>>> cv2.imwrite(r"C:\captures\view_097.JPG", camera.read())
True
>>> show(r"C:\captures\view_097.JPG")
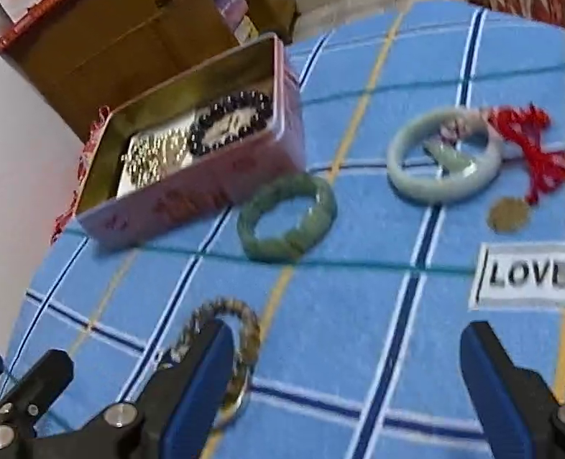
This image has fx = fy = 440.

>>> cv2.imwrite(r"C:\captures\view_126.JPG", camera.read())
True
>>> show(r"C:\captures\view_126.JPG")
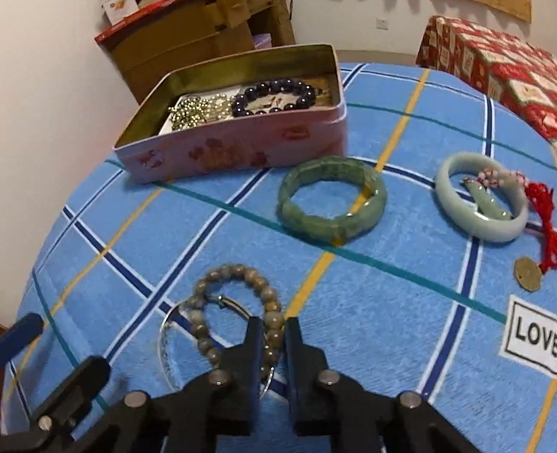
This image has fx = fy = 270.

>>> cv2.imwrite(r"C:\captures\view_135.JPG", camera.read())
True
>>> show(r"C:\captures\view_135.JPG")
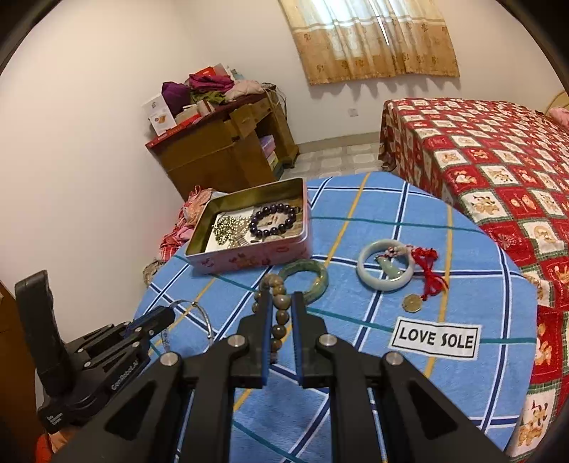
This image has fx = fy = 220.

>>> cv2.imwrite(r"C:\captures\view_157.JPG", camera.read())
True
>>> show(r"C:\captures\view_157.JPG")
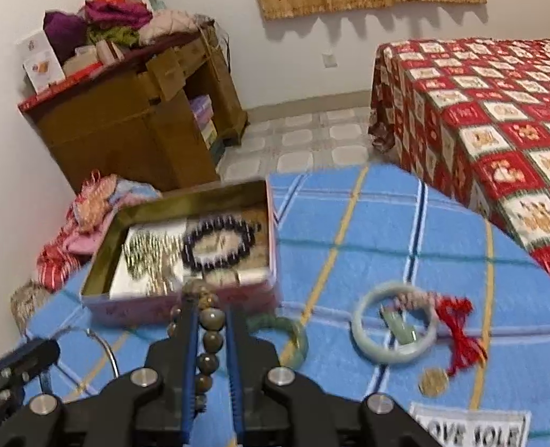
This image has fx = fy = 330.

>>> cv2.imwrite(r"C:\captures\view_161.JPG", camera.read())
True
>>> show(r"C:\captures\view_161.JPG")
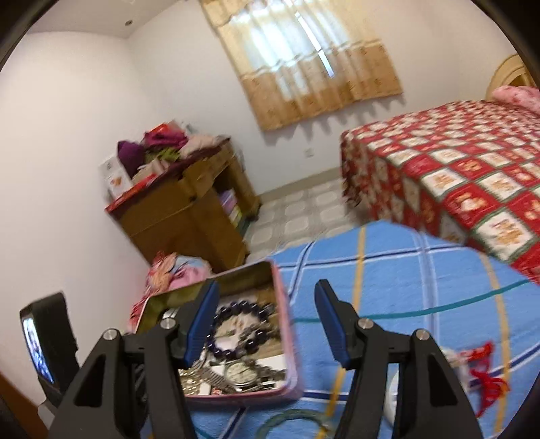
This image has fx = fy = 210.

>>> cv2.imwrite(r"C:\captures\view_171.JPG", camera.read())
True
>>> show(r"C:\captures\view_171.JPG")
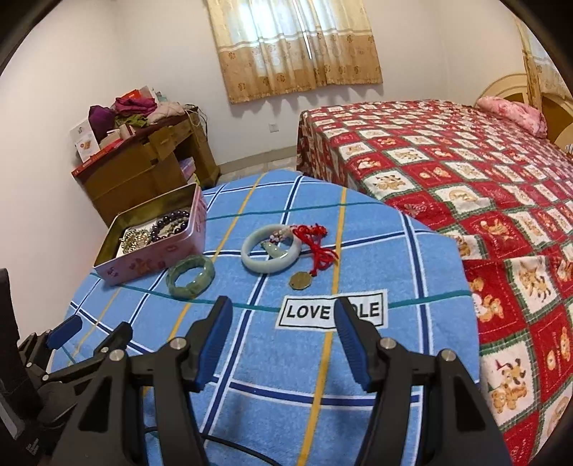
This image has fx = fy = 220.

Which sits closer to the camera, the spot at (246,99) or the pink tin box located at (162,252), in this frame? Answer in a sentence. It's the pink tin box located at (162,252).
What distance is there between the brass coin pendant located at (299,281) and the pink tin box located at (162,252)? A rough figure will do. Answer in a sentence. It comes to 19 cm.
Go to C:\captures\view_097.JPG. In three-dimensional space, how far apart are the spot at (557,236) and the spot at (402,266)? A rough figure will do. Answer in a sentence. I get 8 cm.
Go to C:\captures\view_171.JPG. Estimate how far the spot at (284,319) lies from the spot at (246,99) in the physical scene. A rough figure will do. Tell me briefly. About 207 cm apart.
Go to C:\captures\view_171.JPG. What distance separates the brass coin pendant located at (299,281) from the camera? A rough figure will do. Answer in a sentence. I'd estimate 22 cm.
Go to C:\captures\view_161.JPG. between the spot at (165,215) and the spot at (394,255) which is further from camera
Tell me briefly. the spot at (165,215)
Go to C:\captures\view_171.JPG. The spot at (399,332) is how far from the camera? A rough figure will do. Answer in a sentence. The depth is 14 cm.
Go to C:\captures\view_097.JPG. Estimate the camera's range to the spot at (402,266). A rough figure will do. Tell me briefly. Estimated at 22 cm.
